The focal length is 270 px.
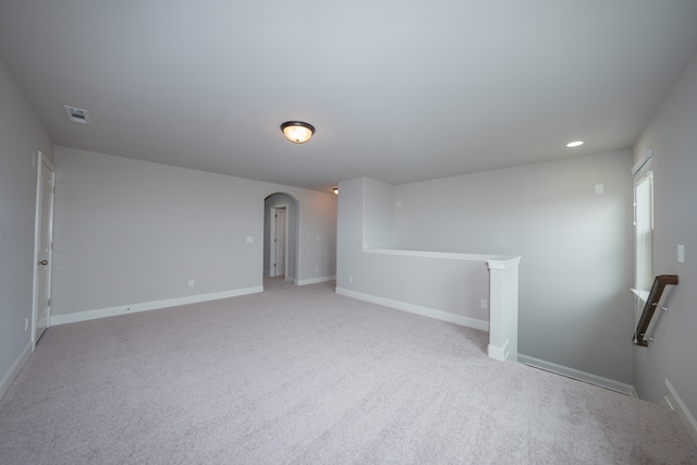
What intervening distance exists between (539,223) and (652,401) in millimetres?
2340

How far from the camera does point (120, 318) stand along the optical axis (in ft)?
12.6

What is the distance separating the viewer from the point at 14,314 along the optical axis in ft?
7.48

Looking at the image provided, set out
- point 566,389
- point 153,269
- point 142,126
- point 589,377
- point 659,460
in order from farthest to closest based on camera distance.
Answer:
1. point 153,269
2. point 589,377
3. point 142,126
4. point 566,389
5. point 659,460

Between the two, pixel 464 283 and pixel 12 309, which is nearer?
pixel 12 309

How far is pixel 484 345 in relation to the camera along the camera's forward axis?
3027 millimetres

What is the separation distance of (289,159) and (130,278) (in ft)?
10.2

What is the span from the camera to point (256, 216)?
5.60 meters

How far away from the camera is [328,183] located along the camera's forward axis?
228 inches

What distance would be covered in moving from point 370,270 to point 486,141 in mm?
2854

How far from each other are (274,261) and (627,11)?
24.8 feet

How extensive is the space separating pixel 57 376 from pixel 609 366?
6.17 m

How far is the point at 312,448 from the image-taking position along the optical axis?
155 centimetres

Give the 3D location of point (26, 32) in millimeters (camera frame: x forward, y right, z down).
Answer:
(1565, -1892, -1178)

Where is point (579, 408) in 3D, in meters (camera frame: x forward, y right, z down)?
(1.92, 1.67, 1.27)

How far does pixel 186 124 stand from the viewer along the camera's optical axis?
111 inches

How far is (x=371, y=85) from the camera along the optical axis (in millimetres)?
2074

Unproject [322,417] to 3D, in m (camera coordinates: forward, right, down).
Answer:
(1.81, -0.17, 1.26)

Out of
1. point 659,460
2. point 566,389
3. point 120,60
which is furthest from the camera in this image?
point 566,389

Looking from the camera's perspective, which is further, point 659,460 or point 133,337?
point 133,337

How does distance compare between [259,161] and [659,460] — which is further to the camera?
[259,161]

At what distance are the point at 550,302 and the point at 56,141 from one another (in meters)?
7.16

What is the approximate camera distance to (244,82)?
2.04 meters
